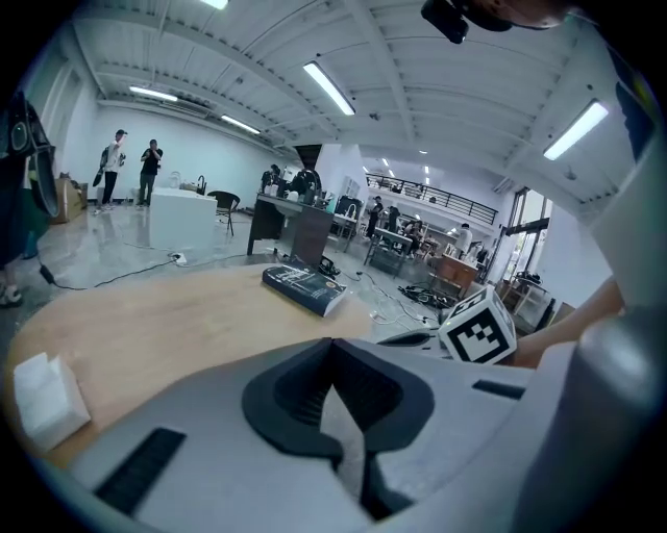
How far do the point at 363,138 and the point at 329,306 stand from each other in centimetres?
403.7

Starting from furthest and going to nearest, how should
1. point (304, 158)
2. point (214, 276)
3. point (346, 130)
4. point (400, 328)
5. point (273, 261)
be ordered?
1. point (304, 158)
2. point (346, 130)
3. point (273, 261)
4. point (400, 328)
5. point (214, 276)

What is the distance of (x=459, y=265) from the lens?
2.19 metres

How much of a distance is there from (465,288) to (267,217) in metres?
3.22

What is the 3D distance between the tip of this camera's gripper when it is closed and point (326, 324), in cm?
32.4

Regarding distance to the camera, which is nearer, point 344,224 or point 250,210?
point 344,224

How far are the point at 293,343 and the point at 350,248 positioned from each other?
344.0 centimetres

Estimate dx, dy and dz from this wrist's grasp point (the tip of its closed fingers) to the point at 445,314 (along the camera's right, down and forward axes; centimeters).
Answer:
(15.4, 2.0, 7.7)

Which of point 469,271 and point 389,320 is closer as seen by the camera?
point 389,320

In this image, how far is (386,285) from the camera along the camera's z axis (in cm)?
230.2

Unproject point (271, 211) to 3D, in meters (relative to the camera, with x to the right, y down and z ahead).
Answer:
(-0.713, -0.621, 1.781)

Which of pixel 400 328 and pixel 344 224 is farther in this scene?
pixel 344 224

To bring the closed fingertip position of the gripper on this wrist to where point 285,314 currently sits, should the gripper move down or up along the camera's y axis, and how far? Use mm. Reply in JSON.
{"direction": "down", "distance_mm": 85}

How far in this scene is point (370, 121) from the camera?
2508 millimetres

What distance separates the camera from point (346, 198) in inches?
149.15

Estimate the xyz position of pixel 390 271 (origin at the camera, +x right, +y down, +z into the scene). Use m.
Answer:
(1.220, 0.165, 3.092)

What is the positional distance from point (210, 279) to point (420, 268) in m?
3.28

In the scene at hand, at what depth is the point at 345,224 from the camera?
3385mm

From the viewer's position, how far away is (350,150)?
3.38 meters

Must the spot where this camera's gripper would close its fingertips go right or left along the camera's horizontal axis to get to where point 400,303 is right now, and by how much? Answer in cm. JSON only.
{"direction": "right", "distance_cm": 86.7}

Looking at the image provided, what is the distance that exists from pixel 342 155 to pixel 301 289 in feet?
13.18

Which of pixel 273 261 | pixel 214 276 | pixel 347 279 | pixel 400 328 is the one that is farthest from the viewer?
pixel 347 279

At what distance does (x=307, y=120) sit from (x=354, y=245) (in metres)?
3.29

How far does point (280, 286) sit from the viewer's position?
48.4cm

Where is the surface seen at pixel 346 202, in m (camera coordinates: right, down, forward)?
(0.394, -1.511, 3.740)

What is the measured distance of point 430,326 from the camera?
57.42 inches

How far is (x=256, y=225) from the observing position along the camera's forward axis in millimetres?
1711
